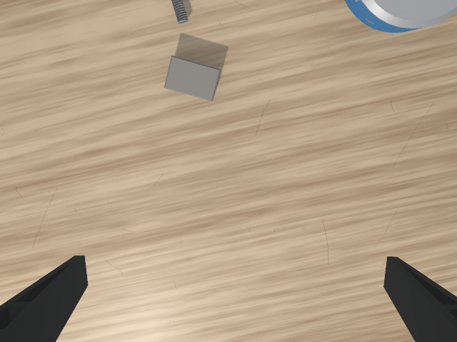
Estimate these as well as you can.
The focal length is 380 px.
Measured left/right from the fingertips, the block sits 1.2 inches to the left.
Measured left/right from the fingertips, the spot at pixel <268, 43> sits 0.9 inches to the right.
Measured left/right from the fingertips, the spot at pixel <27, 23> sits 5.8 inches to the left.
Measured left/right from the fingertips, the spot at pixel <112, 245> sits 3.9 inches to the left.
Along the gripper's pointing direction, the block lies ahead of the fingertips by 6.2 inches.
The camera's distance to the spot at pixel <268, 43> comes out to 10.7 inches.
